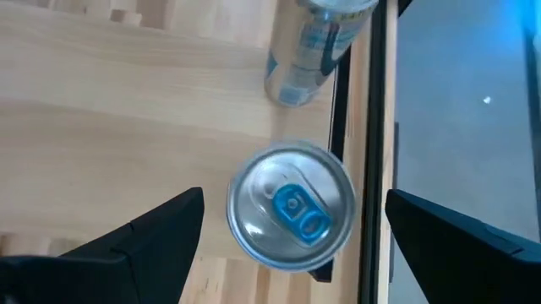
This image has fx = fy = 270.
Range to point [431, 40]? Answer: Roughly 149.6 cm from the viewpoint.
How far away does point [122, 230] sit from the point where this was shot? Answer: The depth is 6.8 cm.
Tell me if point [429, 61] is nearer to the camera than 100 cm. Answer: nope
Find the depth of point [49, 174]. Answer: Around 22.6 cm.
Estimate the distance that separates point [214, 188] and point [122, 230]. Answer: Somewhere around 17.1 cm.
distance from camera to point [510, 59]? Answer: I'd say 153.4 cm.
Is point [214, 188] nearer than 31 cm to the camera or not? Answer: yep
